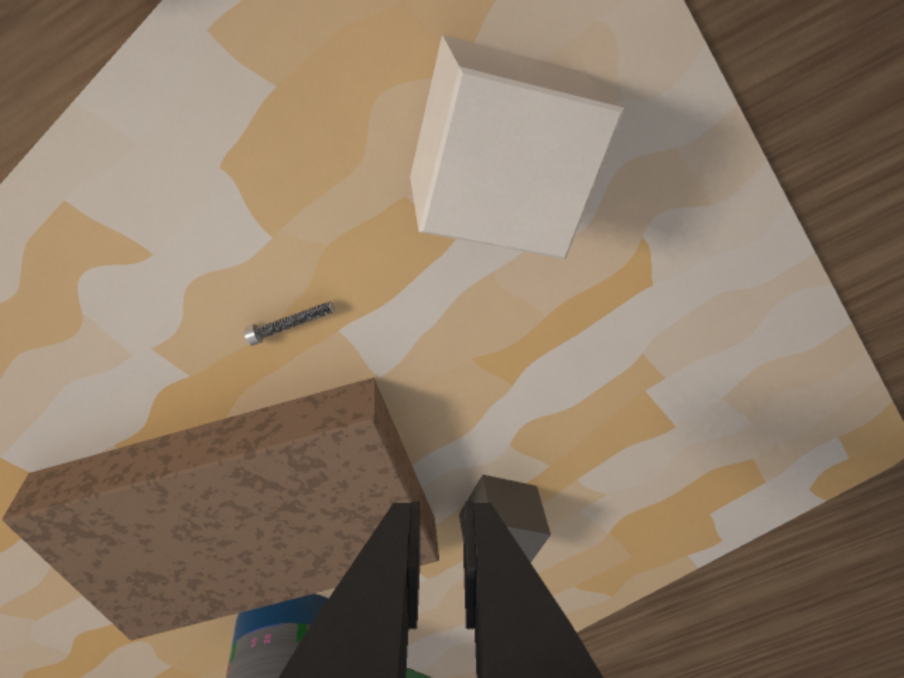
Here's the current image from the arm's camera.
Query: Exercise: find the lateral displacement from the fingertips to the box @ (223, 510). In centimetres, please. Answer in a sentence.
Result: Relative to the jaws, the side-to-side position of the box @ (223, 510) is 7.3 cm left.
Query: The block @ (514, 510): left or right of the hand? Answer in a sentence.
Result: Horizontally, the block @ (514, 510) is offset from the gripper to the right.
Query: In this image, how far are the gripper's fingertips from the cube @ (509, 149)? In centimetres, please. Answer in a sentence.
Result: Distance from the claw tips to the cube @ (509, 149) is estimated at 8.3 cm.
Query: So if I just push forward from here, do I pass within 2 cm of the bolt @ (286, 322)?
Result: No.
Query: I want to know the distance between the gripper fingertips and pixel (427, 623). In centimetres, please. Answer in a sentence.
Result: From the fingertips, the distance to pixel (427, 623) comes to 18.9 cm.
